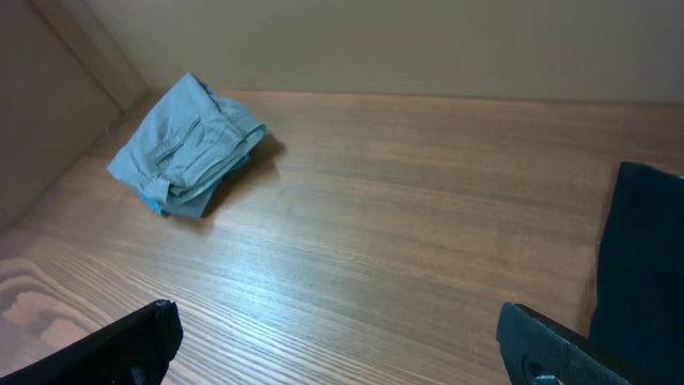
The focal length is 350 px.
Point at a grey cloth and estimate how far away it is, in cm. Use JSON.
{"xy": [198, 133], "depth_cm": 65.9}
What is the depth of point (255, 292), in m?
0.52
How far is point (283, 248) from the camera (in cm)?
55.8
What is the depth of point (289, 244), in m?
0.56
